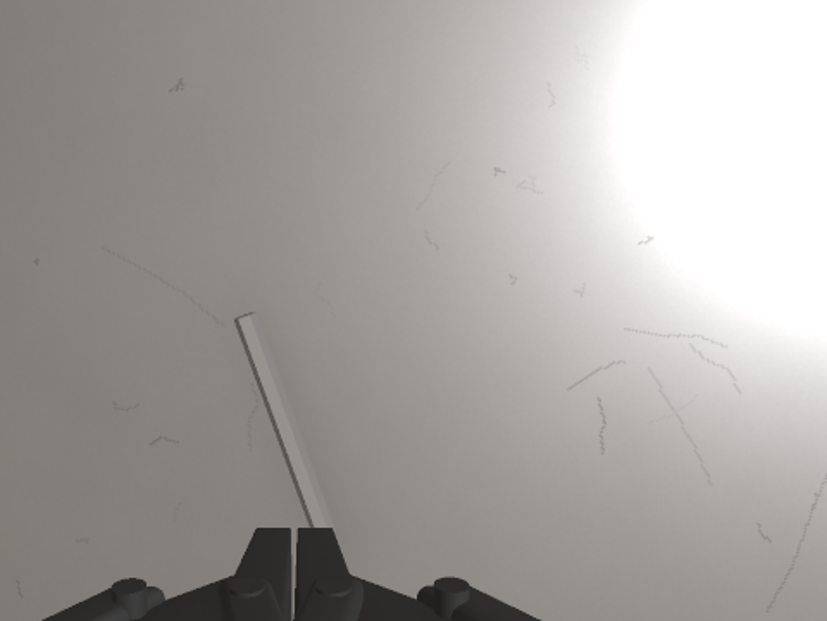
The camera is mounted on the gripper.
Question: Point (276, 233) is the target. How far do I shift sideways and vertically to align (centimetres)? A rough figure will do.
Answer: About 0 centimeters left and 5 centimeters up.

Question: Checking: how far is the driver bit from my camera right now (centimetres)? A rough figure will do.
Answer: I'd estimate 18 centimeters.

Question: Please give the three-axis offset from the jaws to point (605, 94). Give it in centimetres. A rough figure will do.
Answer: 6 centimeters right, 8 centimeters up and 5 centimeters forward, relative to the hand.

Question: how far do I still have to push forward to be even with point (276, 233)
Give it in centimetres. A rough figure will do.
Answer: That'd be 5 centimeters.

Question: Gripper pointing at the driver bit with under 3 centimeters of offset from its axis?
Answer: Yep.

